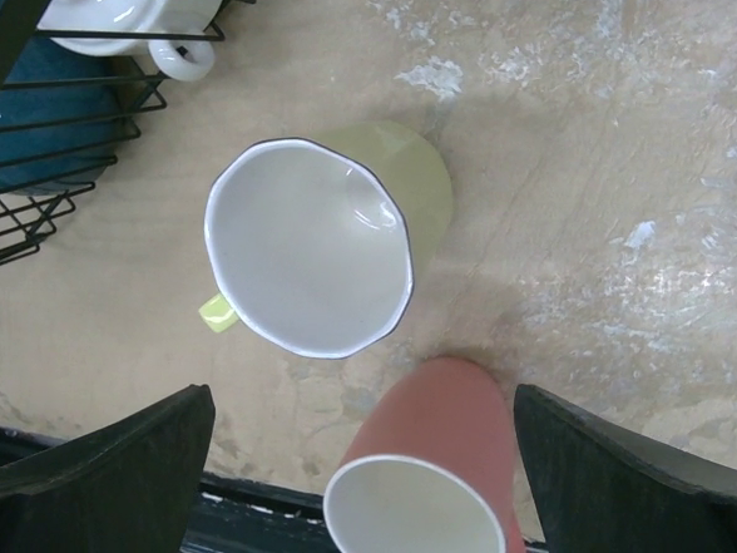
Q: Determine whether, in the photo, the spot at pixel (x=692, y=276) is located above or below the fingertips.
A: In the photo, the spot at pixel (x=692, y=276) is above the fingertips.
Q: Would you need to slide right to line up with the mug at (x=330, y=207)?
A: No
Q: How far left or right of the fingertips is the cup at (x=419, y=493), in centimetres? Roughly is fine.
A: Roughly 3 centimetres right.
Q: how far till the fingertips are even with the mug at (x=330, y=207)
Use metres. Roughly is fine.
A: It's 0.15 metres.
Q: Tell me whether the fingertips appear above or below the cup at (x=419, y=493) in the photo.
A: The fingertips appear above the cup at (x=419, y=493) in the photo.
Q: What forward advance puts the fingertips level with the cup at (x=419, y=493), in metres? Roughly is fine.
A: Roughly 0.04 metres.
